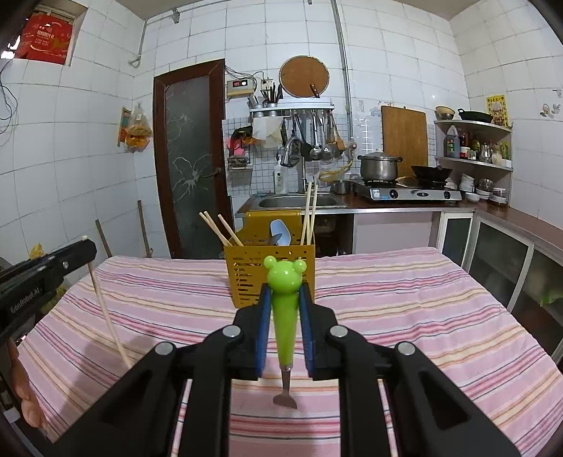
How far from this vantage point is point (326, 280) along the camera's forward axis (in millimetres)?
463

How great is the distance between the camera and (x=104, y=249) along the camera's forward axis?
124.5 centimetres

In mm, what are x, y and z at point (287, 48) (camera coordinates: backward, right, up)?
(-1315, 43, 1397)

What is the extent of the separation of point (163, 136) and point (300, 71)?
1.209 metres

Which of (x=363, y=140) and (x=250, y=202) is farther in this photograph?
(x=363, y=140)

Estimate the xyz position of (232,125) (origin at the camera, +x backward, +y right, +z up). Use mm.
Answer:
(-1520, -369, 775)

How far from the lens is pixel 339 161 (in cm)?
155.0

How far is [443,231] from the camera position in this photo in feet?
3.675

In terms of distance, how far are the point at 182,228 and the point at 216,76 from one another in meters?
1.313

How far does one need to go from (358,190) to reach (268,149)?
698mm

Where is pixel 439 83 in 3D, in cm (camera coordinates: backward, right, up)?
(-129.9, 141.5, 131.7)

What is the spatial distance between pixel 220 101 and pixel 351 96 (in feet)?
3.250

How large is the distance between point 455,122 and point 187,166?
222.2 centimetres

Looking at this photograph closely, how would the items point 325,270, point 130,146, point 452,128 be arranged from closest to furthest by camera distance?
point 325,270 < point 452,128 < point 130,146

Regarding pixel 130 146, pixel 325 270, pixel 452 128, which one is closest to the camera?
pixel 325 270

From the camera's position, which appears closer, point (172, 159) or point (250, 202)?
point (250, 202)

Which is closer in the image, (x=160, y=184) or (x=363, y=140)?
(x=363, y=140)

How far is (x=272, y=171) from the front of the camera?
1615mm

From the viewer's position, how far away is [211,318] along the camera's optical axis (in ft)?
1.189

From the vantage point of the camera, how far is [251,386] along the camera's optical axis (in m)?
0.229

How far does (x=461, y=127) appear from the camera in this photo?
1244 mm

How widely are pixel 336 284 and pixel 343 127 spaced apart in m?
1.390

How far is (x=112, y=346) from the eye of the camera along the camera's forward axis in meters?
0.262
